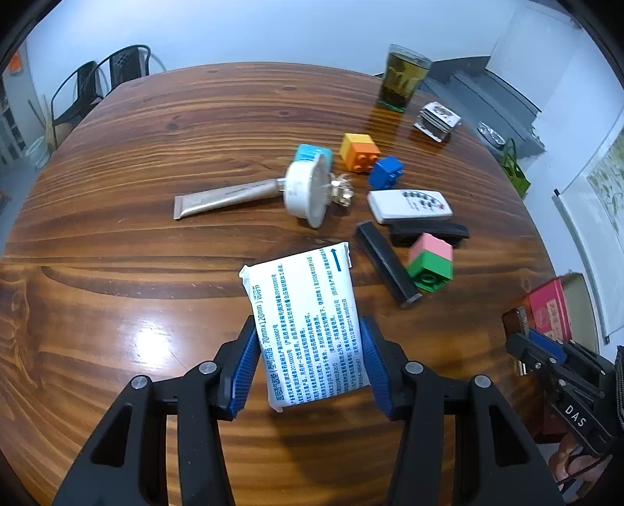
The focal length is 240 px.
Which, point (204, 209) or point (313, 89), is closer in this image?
point (204, 209)

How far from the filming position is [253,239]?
0.673 feet

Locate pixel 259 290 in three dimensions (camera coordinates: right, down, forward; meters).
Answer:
(-0.024, 0.017, 0.109)

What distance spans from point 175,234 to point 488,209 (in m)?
0.419

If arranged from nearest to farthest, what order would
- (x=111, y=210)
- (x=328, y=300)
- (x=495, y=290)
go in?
1. (x=328, y=300)
2. (x=111, y=210)
3. (x=495, y=290)

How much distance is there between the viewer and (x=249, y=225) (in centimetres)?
21.1

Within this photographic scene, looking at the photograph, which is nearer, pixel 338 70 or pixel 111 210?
pixel 111 210

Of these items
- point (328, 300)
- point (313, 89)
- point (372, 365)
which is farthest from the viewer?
point (313, 89)

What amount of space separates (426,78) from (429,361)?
6.630ft

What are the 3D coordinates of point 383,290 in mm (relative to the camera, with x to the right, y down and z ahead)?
(62, 33, 200)

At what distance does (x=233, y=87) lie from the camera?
36.2cm

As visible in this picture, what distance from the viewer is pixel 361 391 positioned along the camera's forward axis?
0.155 meters

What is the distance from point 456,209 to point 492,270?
9.4 cm

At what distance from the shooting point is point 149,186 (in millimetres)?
218

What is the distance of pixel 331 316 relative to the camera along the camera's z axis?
0.108 metres

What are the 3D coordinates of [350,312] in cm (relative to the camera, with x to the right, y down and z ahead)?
(1.8, 2.8, 11.0)

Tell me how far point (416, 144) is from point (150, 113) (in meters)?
0.461

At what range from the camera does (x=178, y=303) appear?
0.544 ft

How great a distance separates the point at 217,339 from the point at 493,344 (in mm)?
268

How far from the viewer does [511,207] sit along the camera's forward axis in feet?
1.075

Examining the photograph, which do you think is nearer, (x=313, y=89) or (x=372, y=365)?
(x=372, y=365)

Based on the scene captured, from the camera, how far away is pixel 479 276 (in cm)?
22.9

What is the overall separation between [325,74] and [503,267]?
1.751 ft
